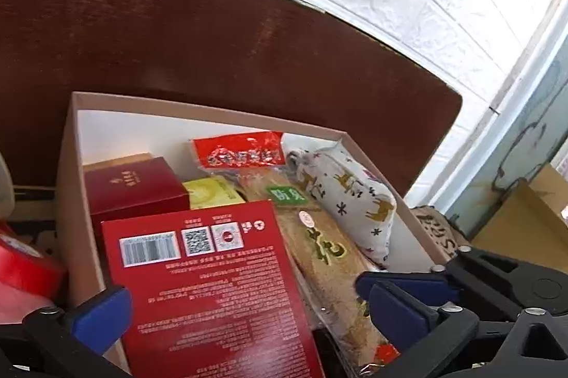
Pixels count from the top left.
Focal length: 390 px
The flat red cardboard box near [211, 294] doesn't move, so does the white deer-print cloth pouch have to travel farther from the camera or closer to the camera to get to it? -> closer
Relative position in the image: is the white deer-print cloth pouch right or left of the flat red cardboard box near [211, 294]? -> right
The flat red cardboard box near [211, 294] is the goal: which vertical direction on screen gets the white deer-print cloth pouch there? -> down
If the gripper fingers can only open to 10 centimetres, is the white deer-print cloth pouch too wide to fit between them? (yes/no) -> no
